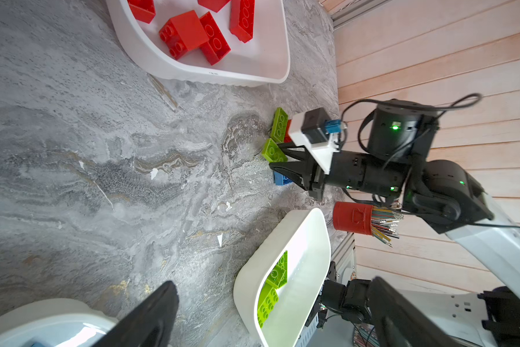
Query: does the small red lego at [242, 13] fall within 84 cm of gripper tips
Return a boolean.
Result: True
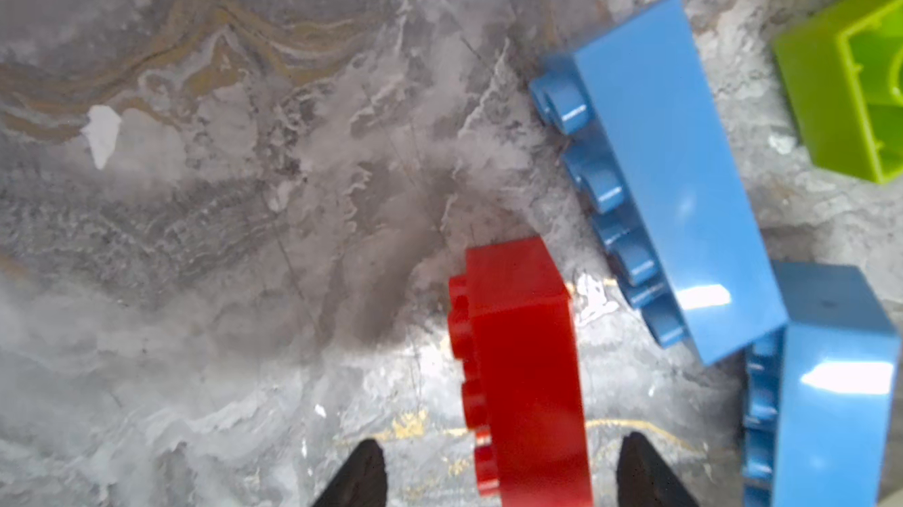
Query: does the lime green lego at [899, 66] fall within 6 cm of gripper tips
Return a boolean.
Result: False
